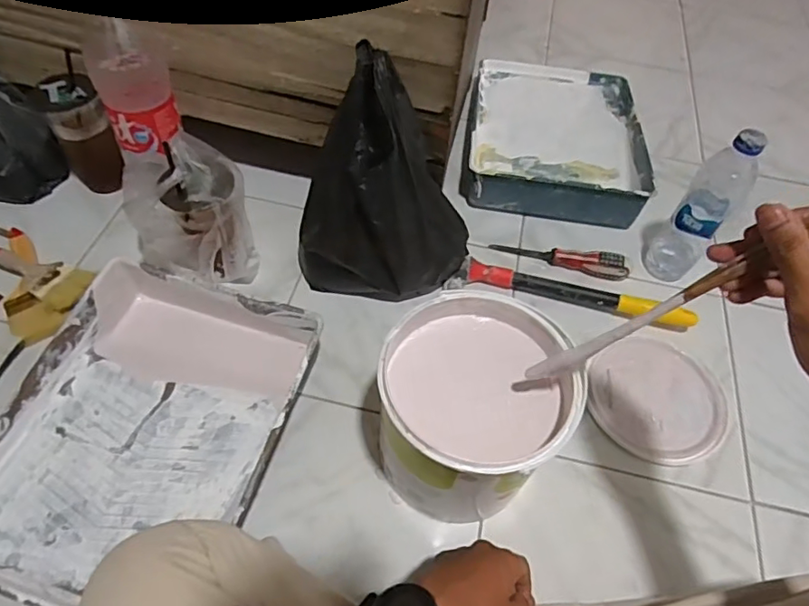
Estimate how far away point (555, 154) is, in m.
0.915
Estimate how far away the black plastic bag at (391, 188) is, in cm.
66.9
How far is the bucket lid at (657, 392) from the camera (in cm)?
69.1
